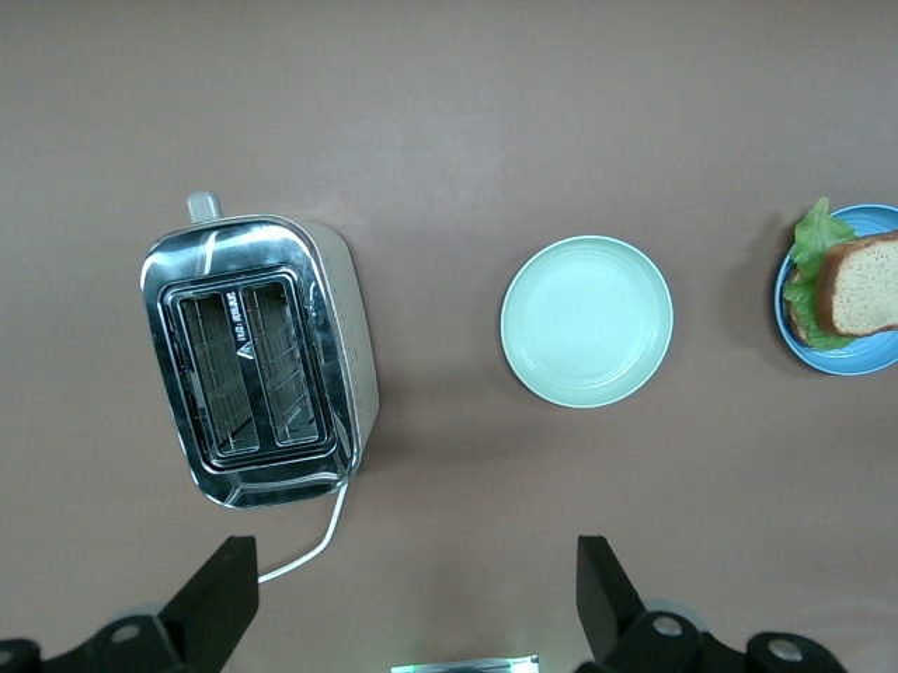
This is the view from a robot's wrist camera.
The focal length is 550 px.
Operator: To pick up the pale mint-green plate at (587,309), how wide is it across? Measure in mm.
Robot: 198 millimeters wide.
Operator: Estimate the true distance between the pale mint-green plate at (587,309) and the sandwich at (839,290). Measure in mm.
Robot: Roughly 267 millimeters.
Operator: How far is the toaster at (254,297) from where the picture was taken? Measure in mm.
Robot: It's 460 millimeters away.
Operator: Estimate the camera's range to the pale mint-green plate at (587,309). Measure in mm.
Robot: Somewhere near 632 millimeters.
